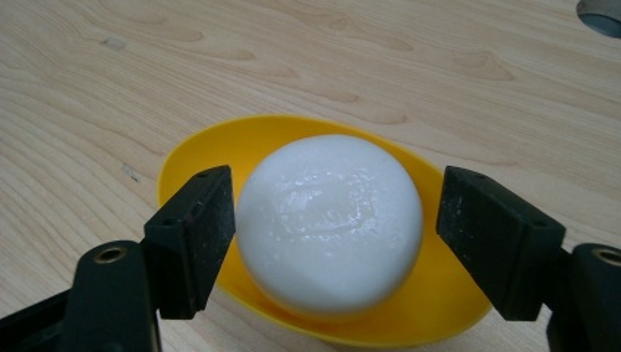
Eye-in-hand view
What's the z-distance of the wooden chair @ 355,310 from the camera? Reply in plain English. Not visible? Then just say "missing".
missing
